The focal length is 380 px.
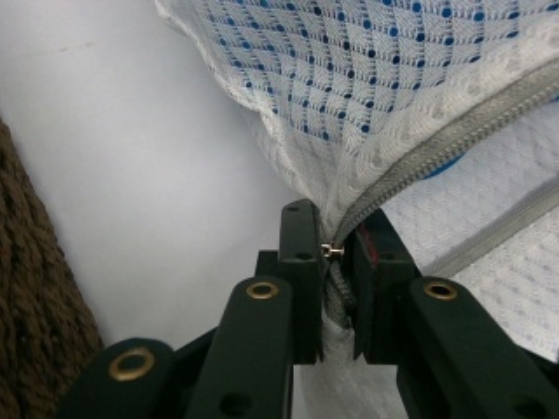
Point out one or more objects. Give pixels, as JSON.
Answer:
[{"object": "mesh bag", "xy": [411, 79]}]

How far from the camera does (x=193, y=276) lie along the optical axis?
0.146 meters

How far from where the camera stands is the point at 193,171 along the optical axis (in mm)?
163

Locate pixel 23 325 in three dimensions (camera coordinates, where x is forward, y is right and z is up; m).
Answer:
(0.106, -0.071, -0.032)

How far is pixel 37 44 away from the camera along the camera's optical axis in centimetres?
20.3

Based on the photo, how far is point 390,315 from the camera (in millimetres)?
76

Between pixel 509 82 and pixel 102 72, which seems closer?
pixel 509 82

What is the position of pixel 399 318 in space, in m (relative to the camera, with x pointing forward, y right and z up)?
(0.075, 0.024, -0.022)

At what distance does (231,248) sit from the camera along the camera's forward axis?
148 mm

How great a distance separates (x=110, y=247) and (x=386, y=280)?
0.120 m

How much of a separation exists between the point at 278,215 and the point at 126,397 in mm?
105

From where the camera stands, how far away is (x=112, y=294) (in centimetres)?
14.8

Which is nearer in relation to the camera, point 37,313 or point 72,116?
point 37,313

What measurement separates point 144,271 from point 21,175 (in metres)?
0.065

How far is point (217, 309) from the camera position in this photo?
0.460 ft

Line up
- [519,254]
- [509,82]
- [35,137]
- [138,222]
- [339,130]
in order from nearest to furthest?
[509,82], [339,130], [519,254], [138,222], [35,137]

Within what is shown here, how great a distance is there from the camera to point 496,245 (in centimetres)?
13.6

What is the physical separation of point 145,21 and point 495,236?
0.192 meters
